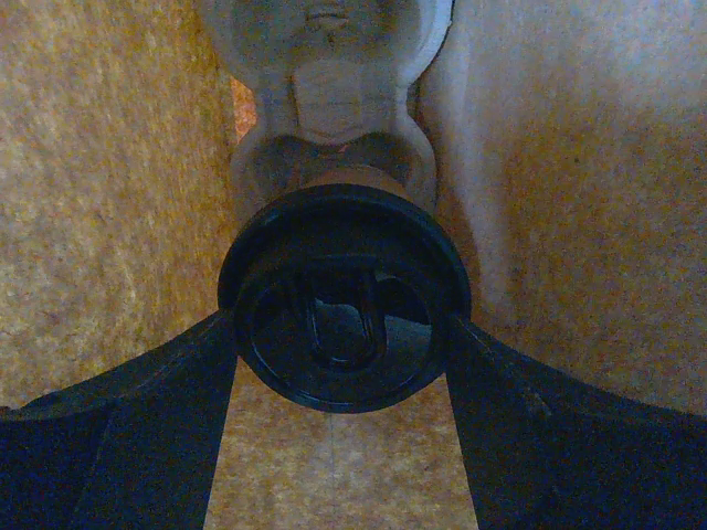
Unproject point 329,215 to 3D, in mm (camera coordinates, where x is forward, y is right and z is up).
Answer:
(132, -5, 16)

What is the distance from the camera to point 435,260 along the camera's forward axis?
0.132m

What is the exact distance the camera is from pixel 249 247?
5.39 inches

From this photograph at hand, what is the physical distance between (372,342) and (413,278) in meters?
0.021

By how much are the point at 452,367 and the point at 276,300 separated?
0.191 ft

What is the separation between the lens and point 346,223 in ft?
0.421

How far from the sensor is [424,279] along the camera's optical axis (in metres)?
0.119

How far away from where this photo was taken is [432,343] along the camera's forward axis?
0.133m

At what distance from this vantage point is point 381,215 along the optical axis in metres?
0.130

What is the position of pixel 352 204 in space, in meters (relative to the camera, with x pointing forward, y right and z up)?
(0.130, 0.002, 0.019)

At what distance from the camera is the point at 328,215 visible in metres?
0.132

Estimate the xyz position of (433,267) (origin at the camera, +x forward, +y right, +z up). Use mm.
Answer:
(128, 26, 0)

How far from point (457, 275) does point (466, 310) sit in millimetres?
12

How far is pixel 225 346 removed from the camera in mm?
130

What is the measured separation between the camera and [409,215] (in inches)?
5.09

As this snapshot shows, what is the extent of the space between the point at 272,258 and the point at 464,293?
0.199 feet
